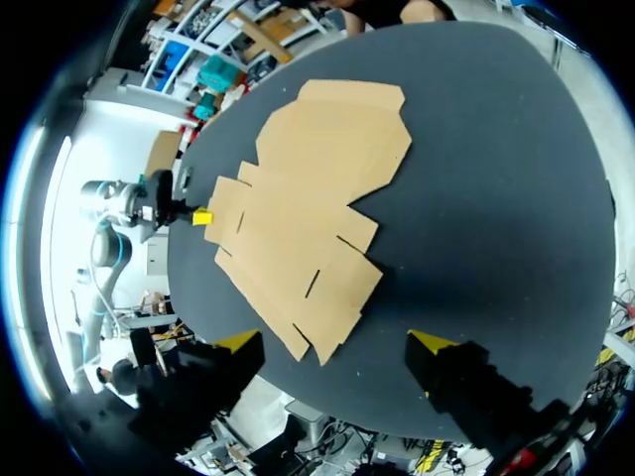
Point (459, 186) is at a depth of 17.7 centimeters.
The depth of point (191, 272) is 50.0 centimeters.
Measured from the camera, point (499, 209) is 15.4 centimeters away.
The distance between the lens and point (407, 89) is 20.0 centimeters.
The distance between the camera and point (390, 294) comes out to 21.5 centimeters.
